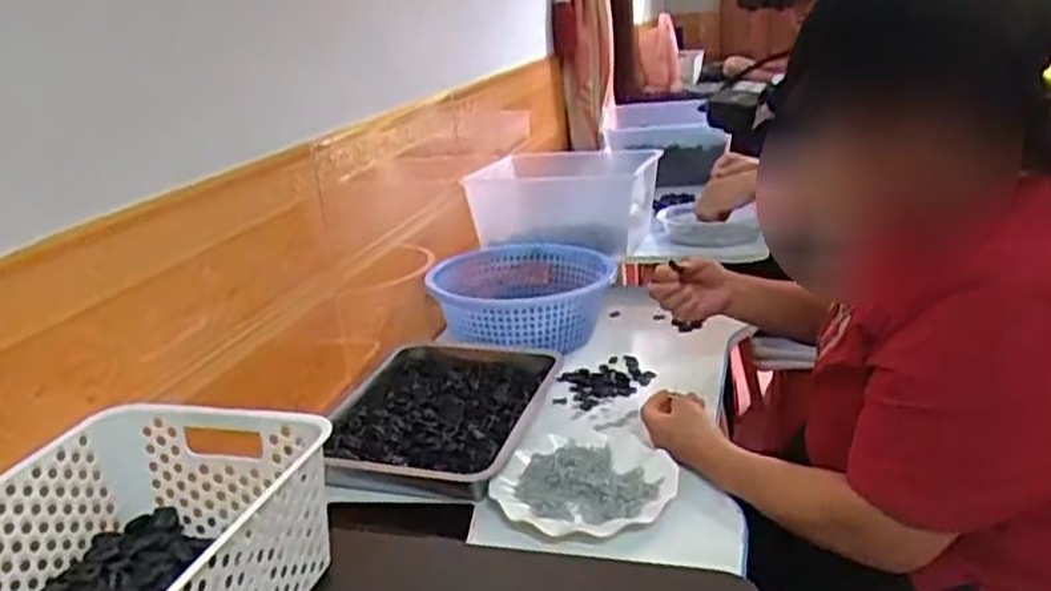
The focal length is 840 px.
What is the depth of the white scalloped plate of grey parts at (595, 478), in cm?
86.8
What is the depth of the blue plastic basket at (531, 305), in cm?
126.7
